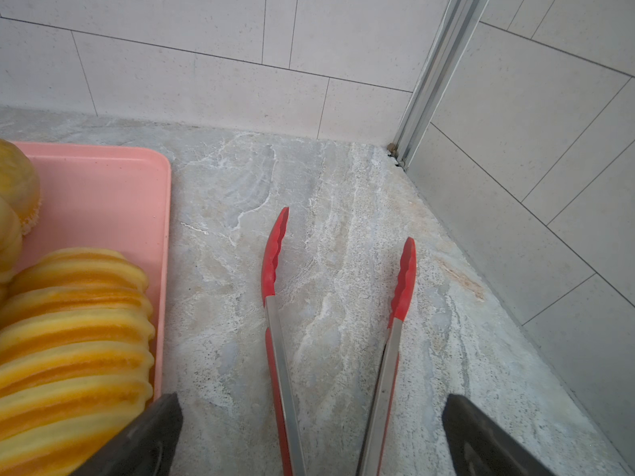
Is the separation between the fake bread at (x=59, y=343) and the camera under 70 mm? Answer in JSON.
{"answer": false}
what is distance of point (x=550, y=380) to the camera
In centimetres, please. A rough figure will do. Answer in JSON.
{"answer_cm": 21}
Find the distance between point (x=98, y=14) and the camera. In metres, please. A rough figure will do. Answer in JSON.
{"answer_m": 0.31}
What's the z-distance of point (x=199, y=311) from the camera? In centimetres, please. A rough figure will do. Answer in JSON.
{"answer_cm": 18}
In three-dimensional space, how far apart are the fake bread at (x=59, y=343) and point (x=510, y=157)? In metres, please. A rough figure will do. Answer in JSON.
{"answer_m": 0.43}
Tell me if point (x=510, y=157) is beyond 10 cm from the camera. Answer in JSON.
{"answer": true}
